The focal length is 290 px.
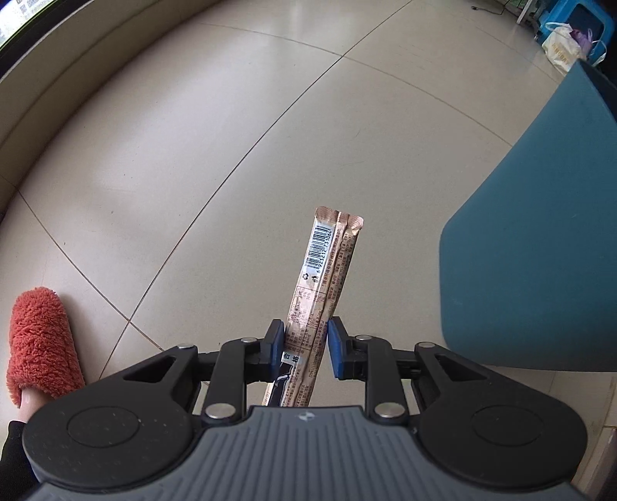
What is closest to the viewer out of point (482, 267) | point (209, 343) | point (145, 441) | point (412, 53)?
point (145, 441)

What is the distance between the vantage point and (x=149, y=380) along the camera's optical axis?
0.07 meters

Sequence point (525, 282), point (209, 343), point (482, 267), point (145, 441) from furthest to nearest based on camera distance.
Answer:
point (209, 343), point (482, 267), point (525, 282), point (145, 441)

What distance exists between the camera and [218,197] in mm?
367

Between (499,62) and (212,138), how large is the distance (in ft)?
2.50

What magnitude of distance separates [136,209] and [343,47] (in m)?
0.49

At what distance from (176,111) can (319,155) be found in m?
0.26

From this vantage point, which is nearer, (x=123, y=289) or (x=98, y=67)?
(x=123, y=289)

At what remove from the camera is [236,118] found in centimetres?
40.5

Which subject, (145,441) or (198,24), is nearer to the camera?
(145,441)

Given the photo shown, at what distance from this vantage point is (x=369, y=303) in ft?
1.09

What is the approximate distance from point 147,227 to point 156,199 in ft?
0.14

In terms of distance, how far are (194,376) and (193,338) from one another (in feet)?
0.84

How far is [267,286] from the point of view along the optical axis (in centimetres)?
33.6

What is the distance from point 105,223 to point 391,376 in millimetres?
432

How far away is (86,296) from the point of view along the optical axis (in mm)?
321

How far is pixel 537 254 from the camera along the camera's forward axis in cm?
14.8

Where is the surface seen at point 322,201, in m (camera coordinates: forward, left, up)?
(0.368, -0.022, 0.069)

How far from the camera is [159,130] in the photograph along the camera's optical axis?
0.40 meters

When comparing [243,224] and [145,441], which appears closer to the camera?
[145,441]

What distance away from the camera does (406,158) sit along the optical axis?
394 mm

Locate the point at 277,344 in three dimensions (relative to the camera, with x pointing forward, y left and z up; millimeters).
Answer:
(109, 11, -35)

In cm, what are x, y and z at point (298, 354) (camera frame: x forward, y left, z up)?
(13.5, 0.4, -4.8)
